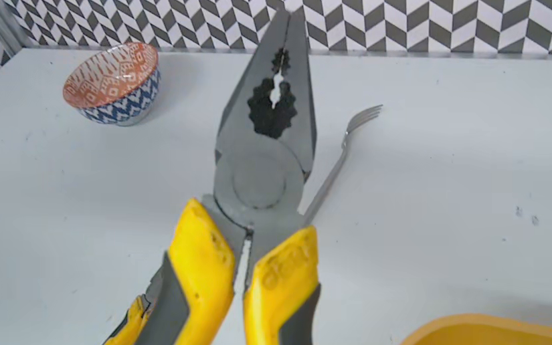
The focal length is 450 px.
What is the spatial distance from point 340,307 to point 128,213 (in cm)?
22.5

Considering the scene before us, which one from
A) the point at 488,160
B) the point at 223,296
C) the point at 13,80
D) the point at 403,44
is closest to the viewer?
the point at 223,296

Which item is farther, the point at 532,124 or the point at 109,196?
the point at 109,196

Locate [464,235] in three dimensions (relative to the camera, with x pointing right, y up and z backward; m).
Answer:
(0.145, -0.046, -0.347)

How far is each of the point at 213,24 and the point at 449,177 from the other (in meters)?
0.357

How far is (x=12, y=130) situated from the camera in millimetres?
585

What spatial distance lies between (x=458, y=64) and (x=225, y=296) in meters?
0.459

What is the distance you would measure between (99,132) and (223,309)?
0.499 meters

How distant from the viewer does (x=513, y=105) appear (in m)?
0.423

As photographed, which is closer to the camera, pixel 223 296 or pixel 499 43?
pixel 223 296

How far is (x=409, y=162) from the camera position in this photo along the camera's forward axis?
409 mm

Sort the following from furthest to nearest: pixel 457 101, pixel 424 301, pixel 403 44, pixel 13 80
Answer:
pixel 13 80, pixel 403 44, pixel 457 101, pixel 424 301

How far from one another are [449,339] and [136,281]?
0.829 feet

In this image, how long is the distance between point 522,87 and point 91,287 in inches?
17.07

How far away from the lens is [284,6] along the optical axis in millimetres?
537

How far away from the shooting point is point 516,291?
31.1 cm

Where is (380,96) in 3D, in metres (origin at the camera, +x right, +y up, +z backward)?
(0.110, 0.074, -0.475)

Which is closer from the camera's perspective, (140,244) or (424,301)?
(424,301)

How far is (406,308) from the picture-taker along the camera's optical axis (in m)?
0.318

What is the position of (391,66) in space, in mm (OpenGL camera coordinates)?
(128, 109, -501)

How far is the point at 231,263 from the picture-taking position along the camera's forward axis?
9.2 cm

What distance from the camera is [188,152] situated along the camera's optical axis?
479mm

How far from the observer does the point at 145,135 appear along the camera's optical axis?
51.3cm
